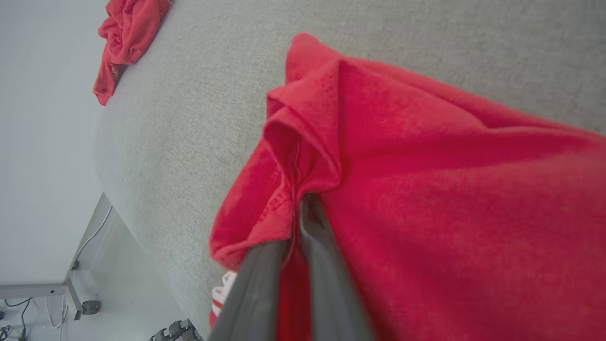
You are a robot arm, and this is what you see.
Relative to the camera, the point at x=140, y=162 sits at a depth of 0.257 m.
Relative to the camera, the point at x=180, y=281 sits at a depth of 0.190 m.
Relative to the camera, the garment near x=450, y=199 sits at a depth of 0.091 m.
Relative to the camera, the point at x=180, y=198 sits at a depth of 0.202 m.
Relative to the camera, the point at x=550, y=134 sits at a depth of 0.078 m.
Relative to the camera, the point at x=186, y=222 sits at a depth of 0.192 m.
